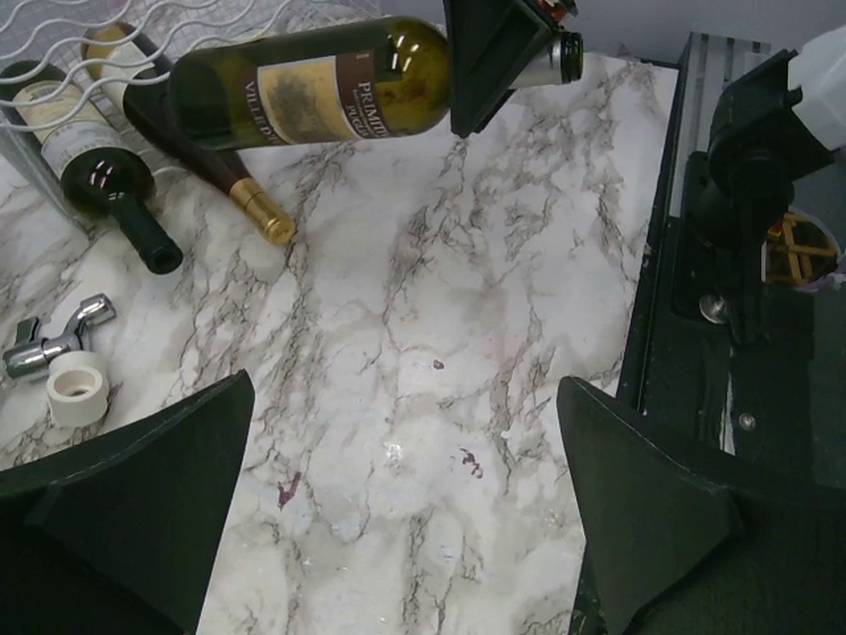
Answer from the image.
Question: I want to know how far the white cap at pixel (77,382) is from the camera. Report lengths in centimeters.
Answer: approx. 37.1 centimeters

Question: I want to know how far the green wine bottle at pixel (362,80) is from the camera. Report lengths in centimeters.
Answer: approx. 32.2 centimeters

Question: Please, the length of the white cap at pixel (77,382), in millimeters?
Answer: approx. 55 millimeters

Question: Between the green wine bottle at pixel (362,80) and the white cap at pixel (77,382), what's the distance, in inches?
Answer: approx. 11.5 inches

